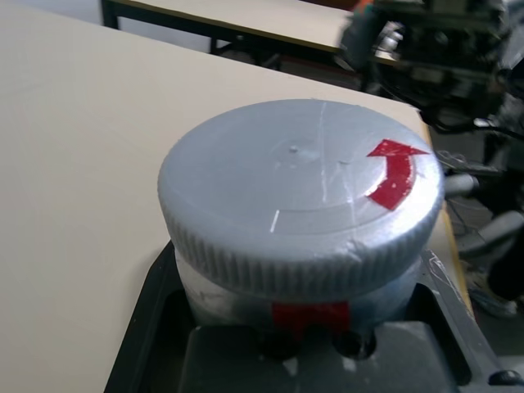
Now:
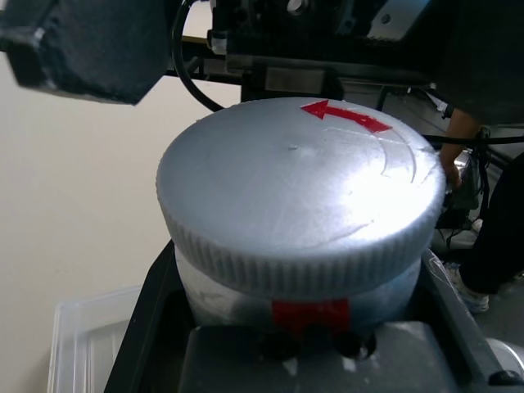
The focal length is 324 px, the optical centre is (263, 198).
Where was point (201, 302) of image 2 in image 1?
on the gripper
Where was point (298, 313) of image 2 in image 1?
on the gripper
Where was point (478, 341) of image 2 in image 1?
on the gripper
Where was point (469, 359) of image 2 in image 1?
on the gripper
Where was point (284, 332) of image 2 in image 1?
on the gripper
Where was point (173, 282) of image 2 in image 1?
on the gripper
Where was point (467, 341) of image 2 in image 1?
on the gripper
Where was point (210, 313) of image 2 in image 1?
on the gripper
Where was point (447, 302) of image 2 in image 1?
on the gripper
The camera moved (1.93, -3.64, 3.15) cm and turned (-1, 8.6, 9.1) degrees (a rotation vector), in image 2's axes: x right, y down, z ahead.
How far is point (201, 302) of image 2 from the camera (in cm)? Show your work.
In image 1: it moves with the camera, so can't triangulate
Estimated depth ~ 7.4 cm
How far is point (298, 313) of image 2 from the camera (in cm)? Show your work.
In image 1: it moves with the camera, so can't triangulate
Estimated depth ~ 6.3 cm
